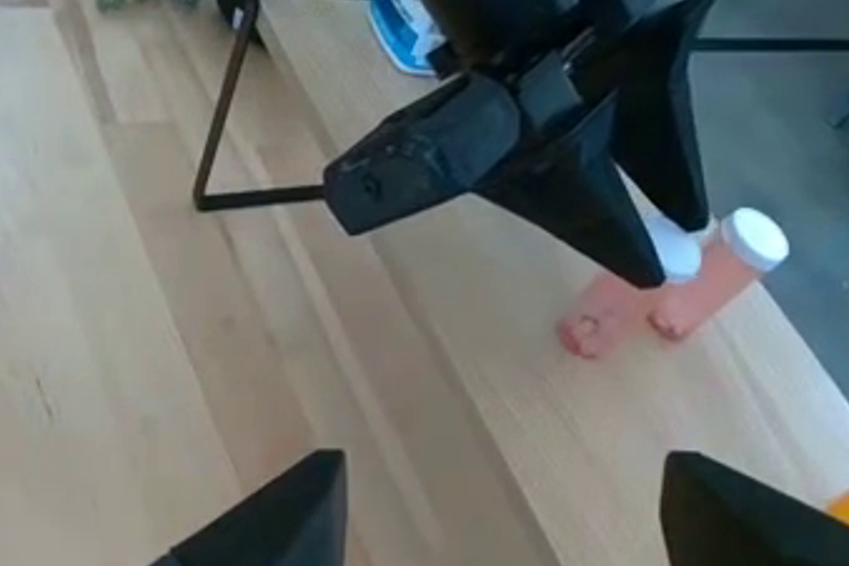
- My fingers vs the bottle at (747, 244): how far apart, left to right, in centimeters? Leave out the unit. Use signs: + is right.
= 11.7
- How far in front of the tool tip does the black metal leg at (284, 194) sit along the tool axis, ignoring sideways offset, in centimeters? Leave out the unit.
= 42.8
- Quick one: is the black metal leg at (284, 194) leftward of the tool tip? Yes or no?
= yes
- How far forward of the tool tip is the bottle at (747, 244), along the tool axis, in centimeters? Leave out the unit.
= 21.0
